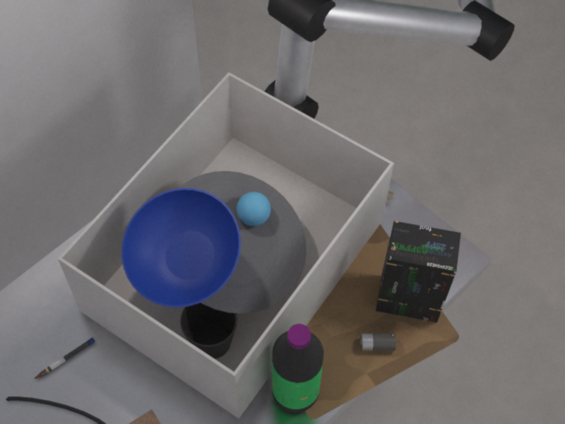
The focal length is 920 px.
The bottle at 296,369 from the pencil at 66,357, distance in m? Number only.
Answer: 0.38
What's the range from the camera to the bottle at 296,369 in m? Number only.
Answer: 1.20
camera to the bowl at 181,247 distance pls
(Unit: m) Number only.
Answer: 1.32
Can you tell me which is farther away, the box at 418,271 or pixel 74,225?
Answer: pixel 74,225
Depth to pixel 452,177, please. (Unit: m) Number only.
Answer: 2.47
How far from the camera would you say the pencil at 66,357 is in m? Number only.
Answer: 1.36
